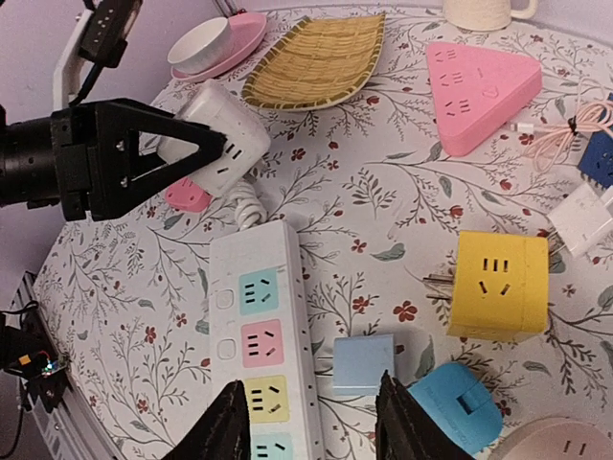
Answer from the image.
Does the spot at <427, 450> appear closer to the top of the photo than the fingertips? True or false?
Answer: false
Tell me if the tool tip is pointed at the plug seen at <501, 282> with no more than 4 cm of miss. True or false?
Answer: false
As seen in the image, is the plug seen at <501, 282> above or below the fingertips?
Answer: above
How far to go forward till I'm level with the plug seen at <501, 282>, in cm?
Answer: 7.2 cm
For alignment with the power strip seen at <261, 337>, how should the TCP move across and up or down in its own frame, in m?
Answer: left: 0.036 m / down: 0.085 m
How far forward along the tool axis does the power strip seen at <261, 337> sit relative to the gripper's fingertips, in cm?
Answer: 11.3 cm
